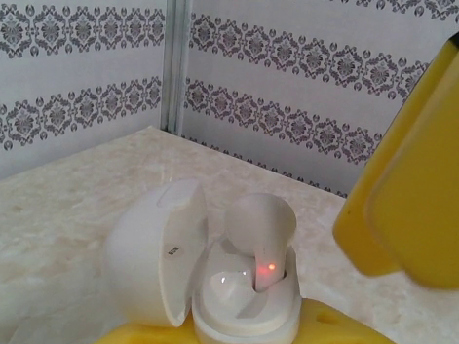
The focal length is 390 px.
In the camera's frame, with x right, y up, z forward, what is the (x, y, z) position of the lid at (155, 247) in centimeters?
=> (-1.6, -1.2, 7.2)
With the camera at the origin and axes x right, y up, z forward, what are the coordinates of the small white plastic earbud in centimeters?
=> (0.4, -0.9, 8.6)
